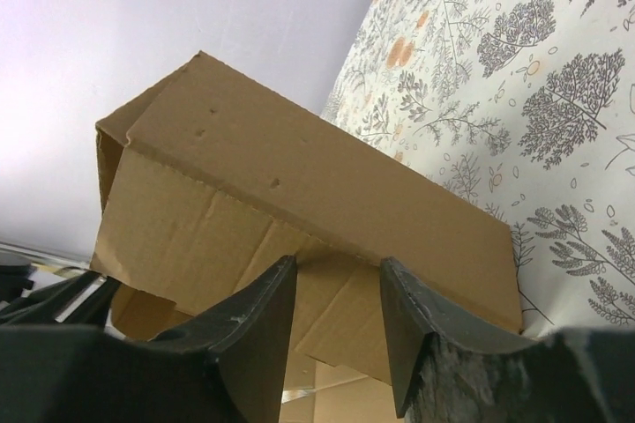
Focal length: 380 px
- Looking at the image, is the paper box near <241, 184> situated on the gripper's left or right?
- Hmm, left.
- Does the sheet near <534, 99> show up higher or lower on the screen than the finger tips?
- The sheet near <534, 99> is higher in the photo.
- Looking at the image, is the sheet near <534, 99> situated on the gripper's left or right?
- Hmm, right.
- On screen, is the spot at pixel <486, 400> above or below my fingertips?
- The spot at pixel <486, 400> appears below the fingertips in the picture.
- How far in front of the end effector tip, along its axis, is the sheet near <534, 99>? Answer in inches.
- Approximately 4 inches.
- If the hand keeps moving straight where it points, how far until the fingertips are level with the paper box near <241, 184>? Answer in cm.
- The paper box near <241, 184>: 1 centimeter.
